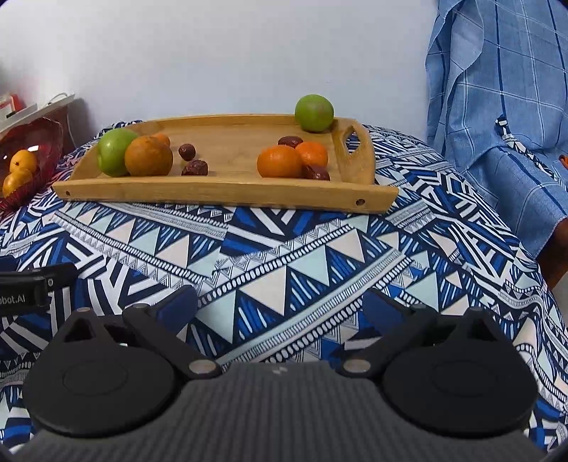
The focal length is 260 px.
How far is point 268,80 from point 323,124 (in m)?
0.262

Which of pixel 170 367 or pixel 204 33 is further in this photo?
pixel 204 33

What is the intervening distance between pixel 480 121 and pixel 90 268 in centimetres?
64.7

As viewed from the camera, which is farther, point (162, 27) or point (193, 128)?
point (162, 27)

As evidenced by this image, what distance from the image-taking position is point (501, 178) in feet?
1.073

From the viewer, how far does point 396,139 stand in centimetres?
44.8

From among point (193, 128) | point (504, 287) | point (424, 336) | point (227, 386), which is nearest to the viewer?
point (227, 386)

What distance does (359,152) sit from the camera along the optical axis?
26.0 centimetres

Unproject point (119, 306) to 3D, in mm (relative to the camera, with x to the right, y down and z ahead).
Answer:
(-107, 53, 146)

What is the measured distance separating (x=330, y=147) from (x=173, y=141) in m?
0.228

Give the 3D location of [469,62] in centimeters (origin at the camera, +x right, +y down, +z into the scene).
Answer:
(36.3, -31.6, 33.7)

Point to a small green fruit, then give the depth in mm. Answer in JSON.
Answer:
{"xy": [314, 113], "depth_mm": 354}

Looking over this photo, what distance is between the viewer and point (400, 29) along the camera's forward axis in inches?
16.72

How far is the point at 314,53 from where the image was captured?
488 mm

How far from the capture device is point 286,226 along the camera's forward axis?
0.686 ft

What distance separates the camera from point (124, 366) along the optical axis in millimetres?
49

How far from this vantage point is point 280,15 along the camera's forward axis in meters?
0.437

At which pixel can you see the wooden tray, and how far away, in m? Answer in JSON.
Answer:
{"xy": [227, 188], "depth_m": 0.215}

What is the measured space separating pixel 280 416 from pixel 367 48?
0.634 m
